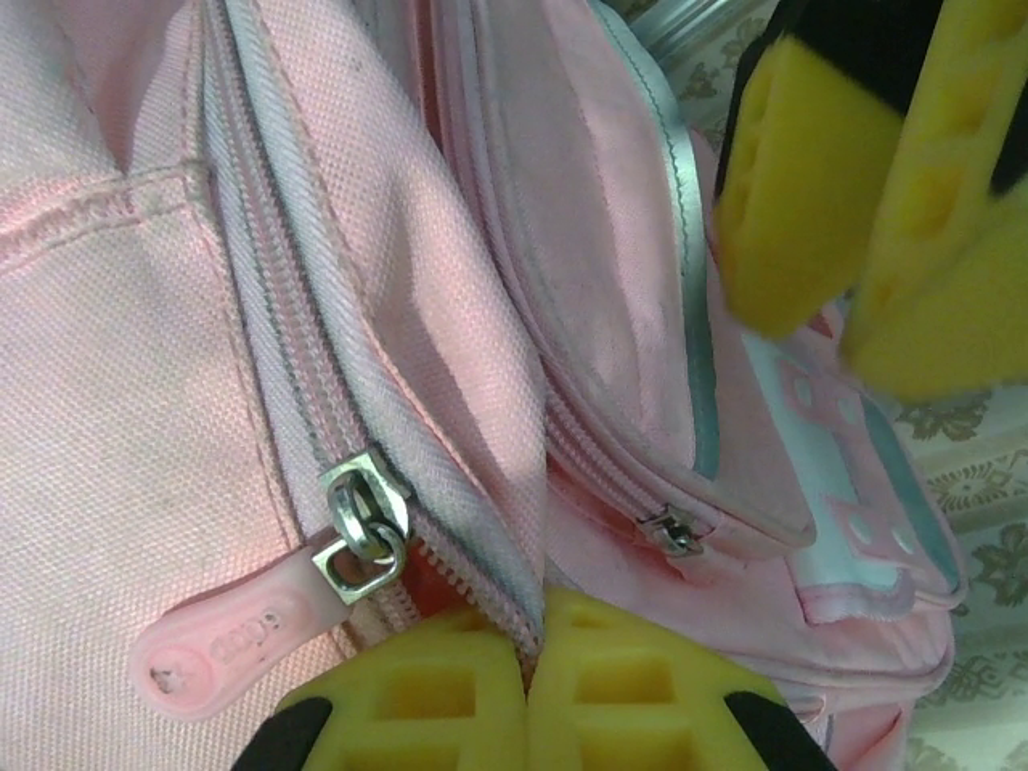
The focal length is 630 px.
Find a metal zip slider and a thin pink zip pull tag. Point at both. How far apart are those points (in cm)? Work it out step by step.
Metal zip slider: at (365, 493), depth ~ 7.5 cm
Thin pink zip pull tag: at (198, 659), depth ~ 7.4 cm
Offset across the image ~ 2.8 cm
Depth offset = 7.5 - 7.4 = 0.1 cm
Straight-line distance = sqrt(offset across the image**2 + depth offset**2) = sqrt(2.8**2 + 0.1**2) = 2.8 cm
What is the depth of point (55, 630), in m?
0.07
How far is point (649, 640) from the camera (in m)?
0.07
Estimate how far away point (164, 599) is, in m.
0.08
